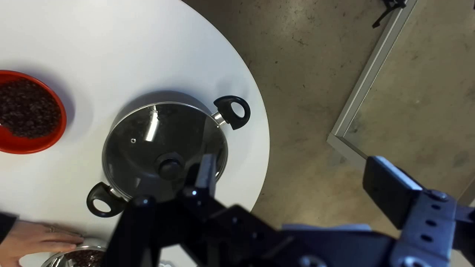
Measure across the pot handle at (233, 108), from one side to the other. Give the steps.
Actual size: about 5.7 cm
Edge pixels: (222, 117), (245, 101)
Apparent size = sqrt((245 - 222)^2 + (117 - 101)^2) = 28 px
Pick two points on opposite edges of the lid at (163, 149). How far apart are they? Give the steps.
Actual size: about 24.1 cm
Edge pixels: (105, 175), (219, 125)
Apparent size = sqrt((219 - 105)^2 + (175 - 125)^2) = 124 px
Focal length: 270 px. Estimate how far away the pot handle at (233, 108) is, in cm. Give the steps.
Depth = focal length * actual size / apparent size = 270 * 5.7 / 28 = 55.0 cm
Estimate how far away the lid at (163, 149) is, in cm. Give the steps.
Depth = focal length * actual size / apparent size = 270 * 24.1 / 124 = 52.5 cm
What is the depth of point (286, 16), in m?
1.40
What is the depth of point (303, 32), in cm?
145.6
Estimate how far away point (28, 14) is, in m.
0.47
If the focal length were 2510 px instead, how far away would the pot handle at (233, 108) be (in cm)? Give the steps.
Depth = focal length * actual size / apparent size = 2510 * 5.7 / 28 = 511.0 cm
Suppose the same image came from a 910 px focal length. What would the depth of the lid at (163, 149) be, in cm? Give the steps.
Depth = focal length * actual size / apparent size = 910 * 24.1 / 124 = 176.9 cm
